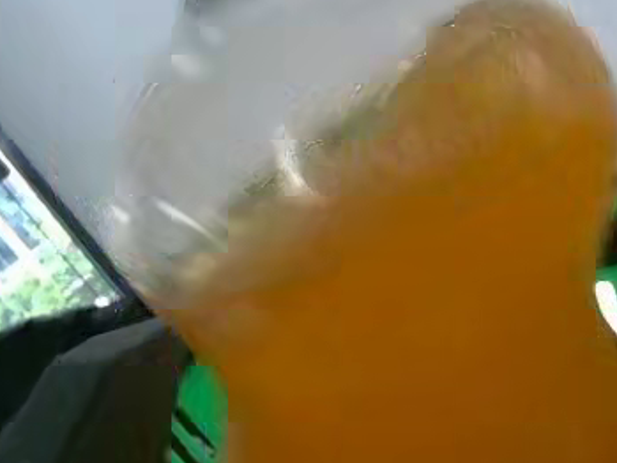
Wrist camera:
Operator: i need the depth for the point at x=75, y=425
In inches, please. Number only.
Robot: 2.6
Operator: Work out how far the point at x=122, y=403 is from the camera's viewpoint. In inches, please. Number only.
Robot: 3.0
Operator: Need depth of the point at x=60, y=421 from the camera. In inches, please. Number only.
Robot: 2.6
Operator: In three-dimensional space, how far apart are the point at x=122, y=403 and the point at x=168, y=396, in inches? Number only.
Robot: 0.7
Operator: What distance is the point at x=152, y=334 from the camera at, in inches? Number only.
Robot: 3.5
